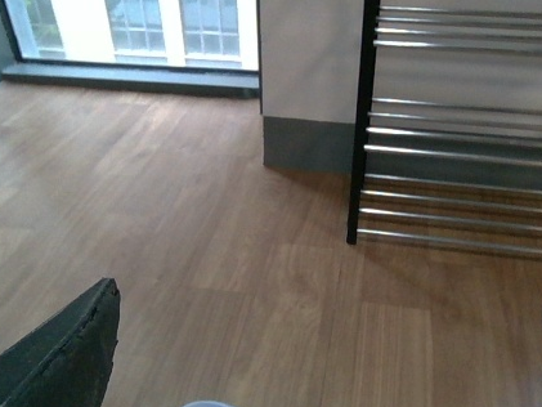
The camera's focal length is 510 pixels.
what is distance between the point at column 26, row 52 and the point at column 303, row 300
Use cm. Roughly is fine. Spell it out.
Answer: One hundred thirty-seven centimetres
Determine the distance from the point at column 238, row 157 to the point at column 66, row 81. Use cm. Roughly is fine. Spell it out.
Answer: Seventy-one centimetres
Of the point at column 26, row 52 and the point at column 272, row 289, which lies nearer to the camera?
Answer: The point at column 272, row 289
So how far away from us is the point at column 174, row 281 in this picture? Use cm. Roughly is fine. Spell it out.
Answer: Eighty-three centimetres
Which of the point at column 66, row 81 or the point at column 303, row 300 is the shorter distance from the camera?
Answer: The point at column 303, row 300
